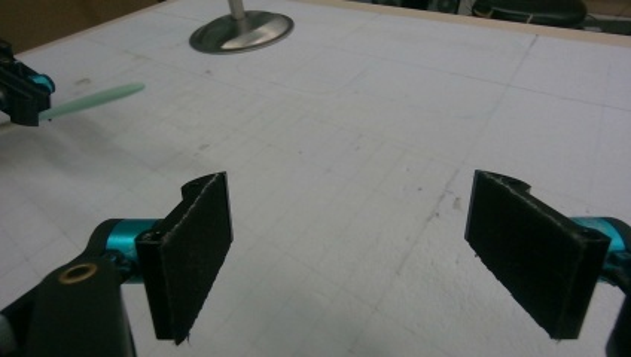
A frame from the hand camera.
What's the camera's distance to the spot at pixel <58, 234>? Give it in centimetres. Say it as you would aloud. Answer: twenty-two centimetres
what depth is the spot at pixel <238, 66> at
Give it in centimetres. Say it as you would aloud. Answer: thirty-eight centimetres
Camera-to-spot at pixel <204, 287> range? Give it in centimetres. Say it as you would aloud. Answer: eight centimetres
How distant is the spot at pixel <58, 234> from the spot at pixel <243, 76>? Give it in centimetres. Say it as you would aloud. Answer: twenty-three centimetres
